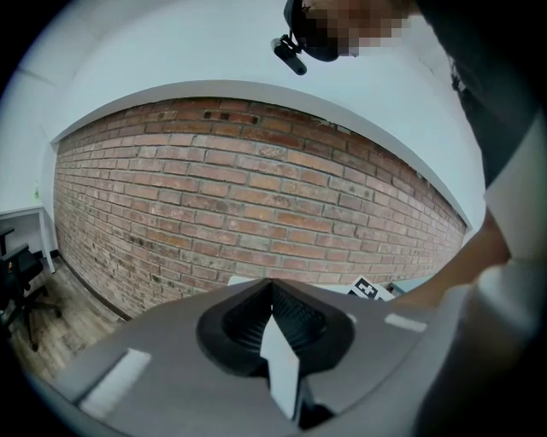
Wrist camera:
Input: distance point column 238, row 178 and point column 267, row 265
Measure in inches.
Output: Approx. 13.8 in.
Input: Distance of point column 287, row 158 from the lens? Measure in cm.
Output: Approx. 43.8 cm.
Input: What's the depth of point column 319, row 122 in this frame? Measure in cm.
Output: Approx. 42.3 cm.
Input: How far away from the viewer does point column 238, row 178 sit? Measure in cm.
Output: Approx. 43.6 cm.
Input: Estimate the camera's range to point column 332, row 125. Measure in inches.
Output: Approx. 16.8 in.
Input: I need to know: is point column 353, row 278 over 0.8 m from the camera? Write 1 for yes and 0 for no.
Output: 0
